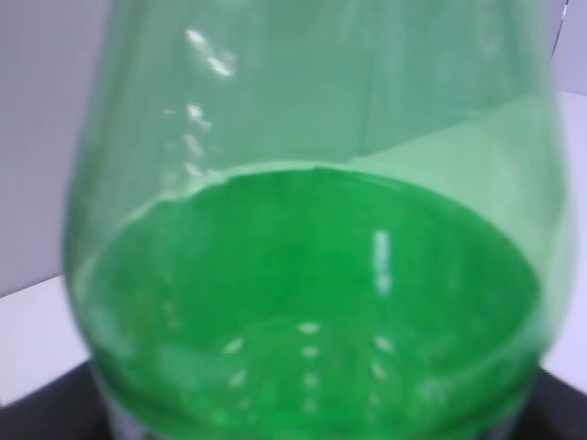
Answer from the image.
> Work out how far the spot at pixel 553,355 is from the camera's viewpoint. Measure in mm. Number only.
264
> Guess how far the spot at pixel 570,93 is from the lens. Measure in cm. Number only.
71.7
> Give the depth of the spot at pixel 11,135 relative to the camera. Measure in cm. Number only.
26.5
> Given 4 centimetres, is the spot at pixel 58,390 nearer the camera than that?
no
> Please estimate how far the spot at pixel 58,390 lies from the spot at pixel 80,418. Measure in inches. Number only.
0.4
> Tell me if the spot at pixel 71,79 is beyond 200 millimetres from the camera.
yes
